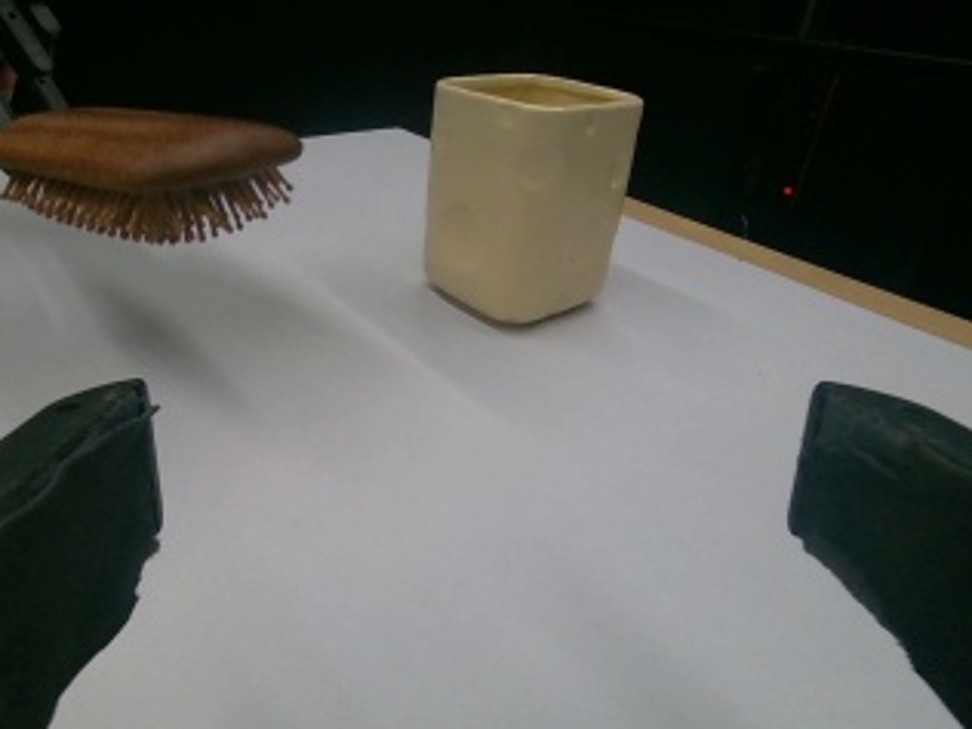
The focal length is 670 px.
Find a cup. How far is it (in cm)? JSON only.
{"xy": [536, 133], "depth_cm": 28.8}
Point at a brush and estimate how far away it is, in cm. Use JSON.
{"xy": [136, 173], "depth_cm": 23.4}
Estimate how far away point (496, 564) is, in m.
0.210
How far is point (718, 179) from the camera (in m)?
1.540
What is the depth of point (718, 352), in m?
0.336
